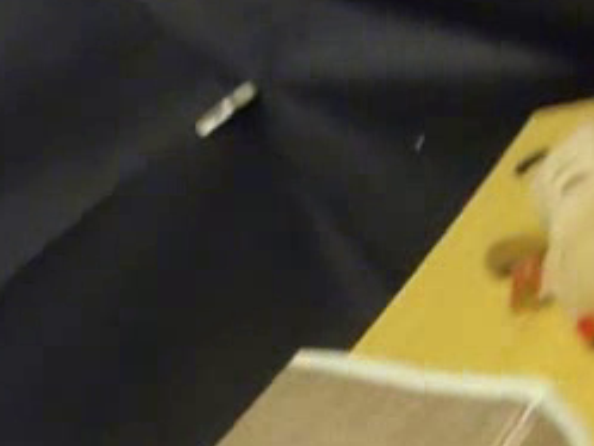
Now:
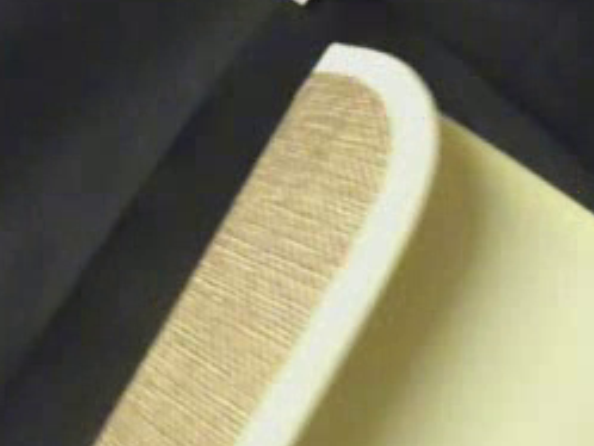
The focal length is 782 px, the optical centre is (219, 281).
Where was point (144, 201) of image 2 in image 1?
[46, 255]
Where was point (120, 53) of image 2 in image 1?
[60, 143]
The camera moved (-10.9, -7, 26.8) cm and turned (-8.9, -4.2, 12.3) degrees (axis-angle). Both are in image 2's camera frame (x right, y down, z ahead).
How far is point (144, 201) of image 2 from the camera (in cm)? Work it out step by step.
Same point in image 1: (46, 255)
Lens distortion: too large to triangulate
Depth ≈ 82.4 cm
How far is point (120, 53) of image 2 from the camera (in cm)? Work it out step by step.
Same point in image 1: (60, 143)
Lens distortion: too large to triangulate
Depth ≈ 82.4 cm
